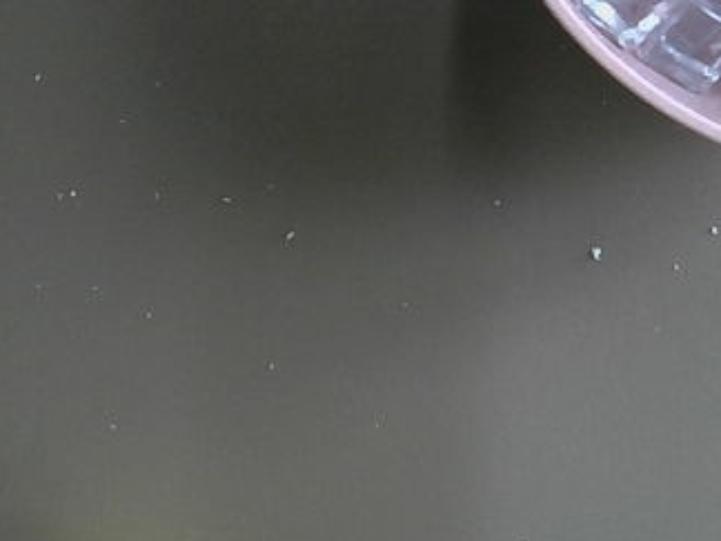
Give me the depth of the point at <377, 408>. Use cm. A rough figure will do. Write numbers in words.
thirty-five centimetres
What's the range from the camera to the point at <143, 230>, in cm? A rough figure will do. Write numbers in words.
thirty-five centimetres
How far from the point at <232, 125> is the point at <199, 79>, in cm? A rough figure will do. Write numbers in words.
two centimetres
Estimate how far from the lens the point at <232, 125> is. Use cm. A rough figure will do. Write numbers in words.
thirty-four centimetres
